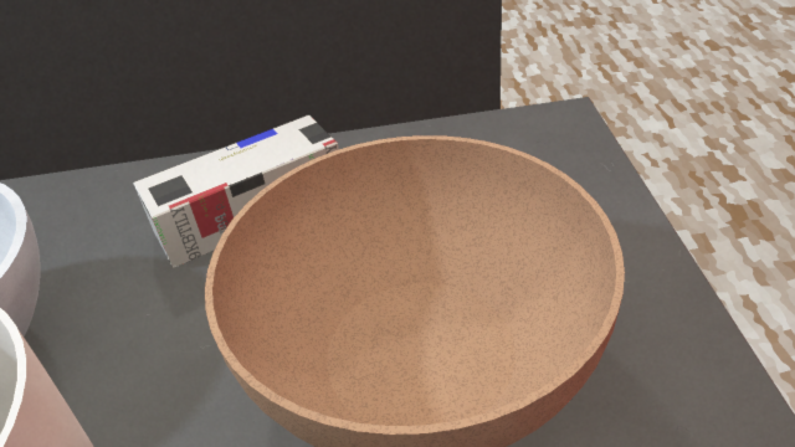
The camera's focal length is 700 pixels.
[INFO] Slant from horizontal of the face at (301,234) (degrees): 64
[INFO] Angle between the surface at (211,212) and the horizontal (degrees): 90
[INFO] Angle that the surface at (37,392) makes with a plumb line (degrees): 0
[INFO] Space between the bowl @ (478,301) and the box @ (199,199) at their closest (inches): 2.0
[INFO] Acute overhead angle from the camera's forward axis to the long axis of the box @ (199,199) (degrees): 63
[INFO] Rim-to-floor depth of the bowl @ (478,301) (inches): 2.6
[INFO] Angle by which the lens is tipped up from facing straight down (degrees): 49
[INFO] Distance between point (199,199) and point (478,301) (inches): 6.4
